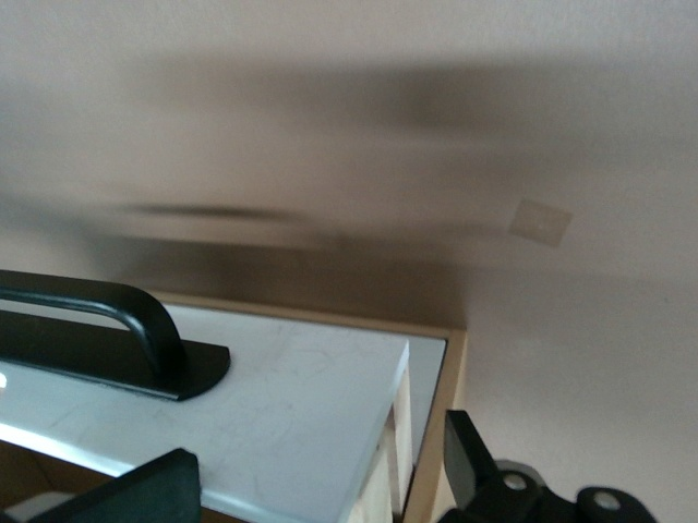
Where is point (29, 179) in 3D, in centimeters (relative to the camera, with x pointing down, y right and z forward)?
(-7.3, -27.9, 36.2)

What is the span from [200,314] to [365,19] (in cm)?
17.3

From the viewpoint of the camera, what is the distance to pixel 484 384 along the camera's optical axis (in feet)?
1.01

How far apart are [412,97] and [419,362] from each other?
158 millimetres

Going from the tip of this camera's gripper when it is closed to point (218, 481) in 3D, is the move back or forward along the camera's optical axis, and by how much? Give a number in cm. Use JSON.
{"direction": "back", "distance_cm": 3.7}

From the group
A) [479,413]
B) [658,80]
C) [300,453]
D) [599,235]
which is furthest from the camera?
[479,413]

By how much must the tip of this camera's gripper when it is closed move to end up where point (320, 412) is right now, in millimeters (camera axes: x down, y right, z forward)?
(-8, 0, -17)

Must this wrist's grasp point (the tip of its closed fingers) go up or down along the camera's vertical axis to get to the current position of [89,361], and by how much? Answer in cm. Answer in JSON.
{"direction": "up", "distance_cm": 2.0}

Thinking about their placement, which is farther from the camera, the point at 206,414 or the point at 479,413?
the point at 479,413

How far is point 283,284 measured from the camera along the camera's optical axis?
12.81 inches

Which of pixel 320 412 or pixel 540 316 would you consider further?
pixel 540 316

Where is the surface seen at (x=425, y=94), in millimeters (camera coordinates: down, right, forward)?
(-91, 40, 227)

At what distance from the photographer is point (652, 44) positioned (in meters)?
0.19

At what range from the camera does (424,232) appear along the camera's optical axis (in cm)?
26.6

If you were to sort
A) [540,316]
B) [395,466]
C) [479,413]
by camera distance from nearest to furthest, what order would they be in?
[395,466]
[540,316]
[479,413]

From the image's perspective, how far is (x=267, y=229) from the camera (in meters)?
0.30

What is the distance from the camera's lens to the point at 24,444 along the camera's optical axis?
0.15 meters

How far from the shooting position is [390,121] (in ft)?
0.79

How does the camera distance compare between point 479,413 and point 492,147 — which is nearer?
point 492,147

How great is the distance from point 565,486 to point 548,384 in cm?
10.6

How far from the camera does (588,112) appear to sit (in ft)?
0.68

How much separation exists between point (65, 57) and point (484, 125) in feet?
0.94

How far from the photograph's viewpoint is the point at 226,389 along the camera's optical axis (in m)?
0.16

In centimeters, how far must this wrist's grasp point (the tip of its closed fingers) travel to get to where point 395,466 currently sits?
3.6

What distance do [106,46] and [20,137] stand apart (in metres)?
0.13

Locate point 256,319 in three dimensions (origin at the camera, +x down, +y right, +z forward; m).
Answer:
(0.026, -0.044, 0.194)

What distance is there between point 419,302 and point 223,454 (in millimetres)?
183
